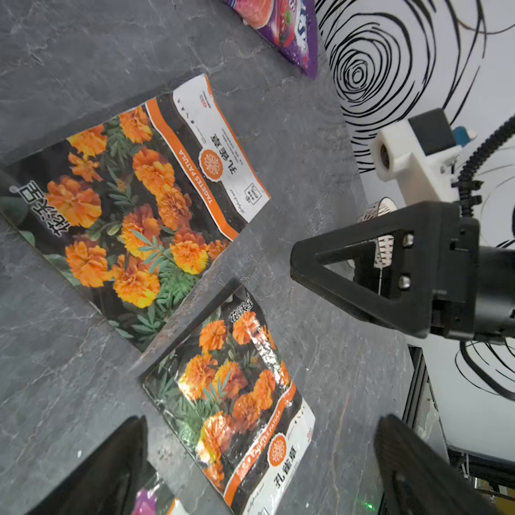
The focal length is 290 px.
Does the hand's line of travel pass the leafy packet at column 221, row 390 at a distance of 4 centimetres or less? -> No.
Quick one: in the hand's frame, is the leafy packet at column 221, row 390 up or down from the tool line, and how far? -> Down by 9.4 centimetres.
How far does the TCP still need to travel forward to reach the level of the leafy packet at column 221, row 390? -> About 9.1 centimetres.
